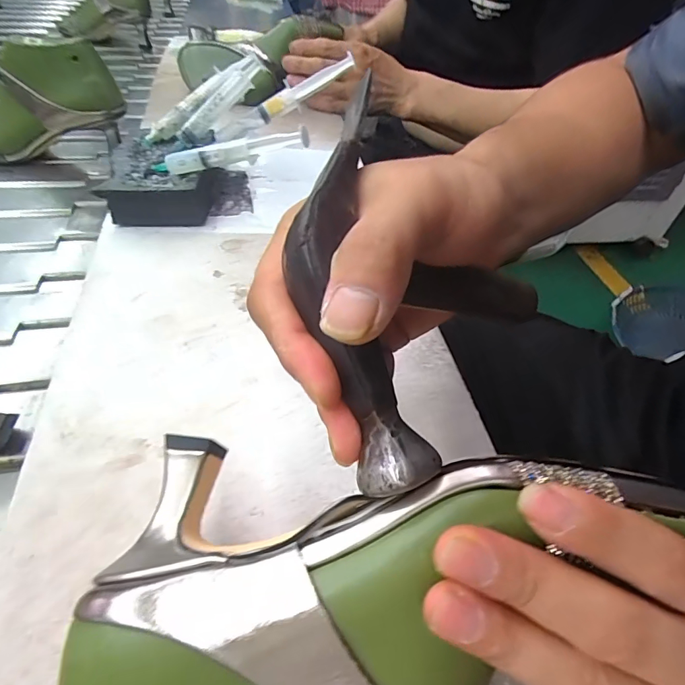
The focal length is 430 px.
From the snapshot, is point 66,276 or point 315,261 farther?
point 66,276

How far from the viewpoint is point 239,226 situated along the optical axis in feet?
1.240

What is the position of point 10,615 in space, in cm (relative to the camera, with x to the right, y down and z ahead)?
(-13.6, 11.2, 17.6)

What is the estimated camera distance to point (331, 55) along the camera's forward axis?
1.810 feet

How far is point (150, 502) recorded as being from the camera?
0.687 ft

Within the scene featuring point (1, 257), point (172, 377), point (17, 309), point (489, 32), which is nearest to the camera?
point (172, 377)

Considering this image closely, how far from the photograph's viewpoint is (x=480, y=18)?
0.608m

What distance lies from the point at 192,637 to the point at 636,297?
5.560 feet

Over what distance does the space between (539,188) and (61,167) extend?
22.40 inches

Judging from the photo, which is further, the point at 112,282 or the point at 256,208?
the point at 256,208

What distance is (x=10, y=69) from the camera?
1.553 feet

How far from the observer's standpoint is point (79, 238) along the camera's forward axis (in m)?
0.444

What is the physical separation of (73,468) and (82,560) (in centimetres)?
4.8

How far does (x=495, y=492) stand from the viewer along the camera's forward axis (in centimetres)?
14.3

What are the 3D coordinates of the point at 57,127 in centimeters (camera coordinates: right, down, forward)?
(-33.8, -25.5, 50.9)

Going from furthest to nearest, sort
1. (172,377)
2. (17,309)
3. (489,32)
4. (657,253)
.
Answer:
(657,253) > (489,32) > (17,309) > (172,377)

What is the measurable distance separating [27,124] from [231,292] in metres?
0.396

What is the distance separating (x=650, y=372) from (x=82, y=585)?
482mm

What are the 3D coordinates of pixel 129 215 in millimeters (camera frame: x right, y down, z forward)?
(-178, -106, 359)

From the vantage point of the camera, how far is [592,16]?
59.1cm

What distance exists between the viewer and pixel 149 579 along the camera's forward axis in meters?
0.141

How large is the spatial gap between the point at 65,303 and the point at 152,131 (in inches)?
7.02

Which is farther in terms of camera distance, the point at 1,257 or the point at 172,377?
the point at 1,257
